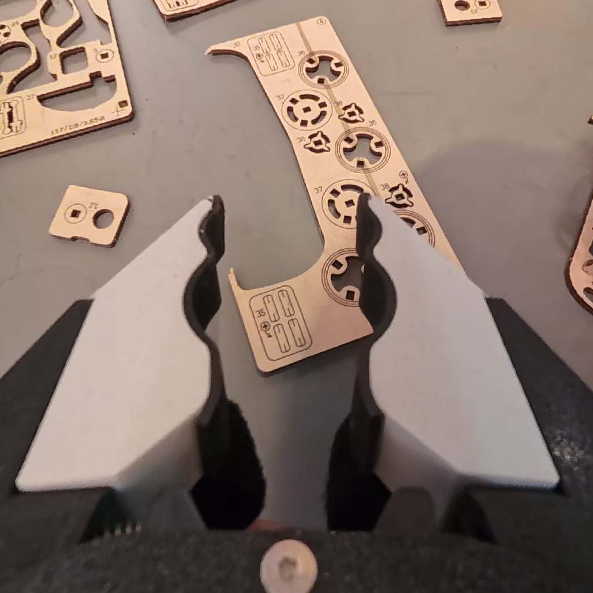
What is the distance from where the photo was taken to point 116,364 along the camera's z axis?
0.081 metres

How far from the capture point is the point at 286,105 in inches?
8.47

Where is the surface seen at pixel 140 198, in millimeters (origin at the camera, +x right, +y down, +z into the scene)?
(-71, -46, 205)

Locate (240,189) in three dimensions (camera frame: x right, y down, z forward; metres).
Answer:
(-0.026, -0.050, 0.206)

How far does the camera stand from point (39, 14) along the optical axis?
236 mm

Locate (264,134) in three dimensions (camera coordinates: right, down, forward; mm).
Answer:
(-16, -79, 214)

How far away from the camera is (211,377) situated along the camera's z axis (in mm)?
79

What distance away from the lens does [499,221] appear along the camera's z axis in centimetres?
19.8

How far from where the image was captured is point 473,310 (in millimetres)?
93

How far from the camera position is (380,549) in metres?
0.055

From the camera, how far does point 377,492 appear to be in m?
0.167

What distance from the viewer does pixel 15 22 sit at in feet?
0.768
